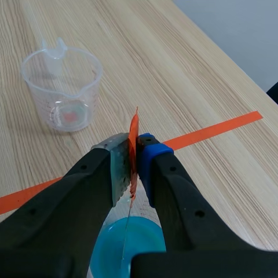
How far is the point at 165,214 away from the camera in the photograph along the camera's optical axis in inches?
3.36

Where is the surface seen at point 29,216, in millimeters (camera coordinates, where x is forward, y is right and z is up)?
(63, -29, -21)

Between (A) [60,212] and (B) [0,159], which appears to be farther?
(B) [0,159]

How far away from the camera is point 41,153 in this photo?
0.311 m

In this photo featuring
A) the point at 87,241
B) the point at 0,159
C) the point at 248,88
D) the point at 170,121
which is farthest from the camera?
the point at 248,88

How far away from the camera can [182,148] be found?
1.143 feet

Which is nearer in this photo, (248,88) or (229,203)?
(229,203)

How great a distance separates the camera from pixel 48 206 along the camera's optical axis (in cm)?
6.7

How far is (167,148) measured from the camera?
10.3 cm

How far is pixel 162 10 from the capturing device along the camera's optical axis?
1.977 ft

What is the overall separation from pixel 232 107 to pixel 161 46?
0.213m

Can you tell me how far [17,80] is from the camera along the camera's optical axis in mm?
382

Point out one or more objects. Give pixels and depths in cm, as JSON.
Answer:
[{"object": "cup", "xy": [123, 242], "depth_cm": 24.3}, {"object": "orange tag", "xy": [134, 136], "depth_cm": 12.2}]

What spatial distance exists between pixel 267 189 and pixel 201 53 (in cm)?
33.3

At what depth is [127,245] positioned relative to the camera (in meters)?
0.243

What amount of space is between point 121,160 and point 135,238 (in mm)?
164

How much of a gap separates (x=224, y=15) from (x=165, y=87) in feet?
1.888

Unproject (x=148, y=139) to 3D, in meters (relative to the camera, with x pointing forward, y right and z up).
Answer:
(0.115, 0.005, 0.000)
